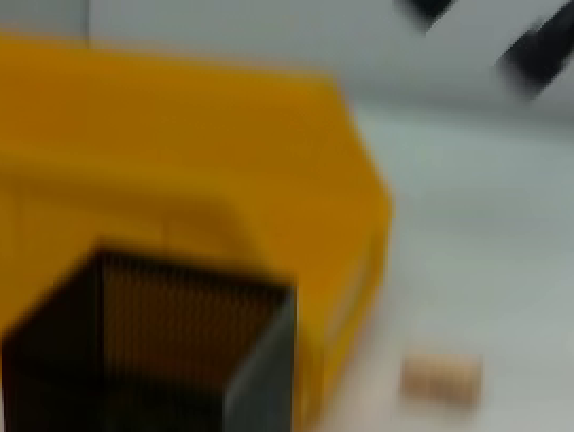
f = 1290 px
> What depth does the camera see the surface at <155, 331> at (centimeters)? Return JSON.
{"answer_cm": 44.7}
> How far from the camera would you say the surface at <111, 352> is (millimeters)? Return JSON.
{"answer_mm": 455}
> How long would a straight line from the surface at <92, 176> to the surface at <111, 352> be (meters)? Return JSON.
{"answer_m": 0.067}
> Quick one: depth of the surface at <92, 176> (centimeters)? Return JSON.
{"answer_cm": 47.7}
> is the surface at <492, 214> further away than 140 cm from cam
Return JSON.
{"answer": false}
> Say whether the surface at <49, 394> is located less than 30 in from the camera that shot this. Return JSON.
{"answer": true}
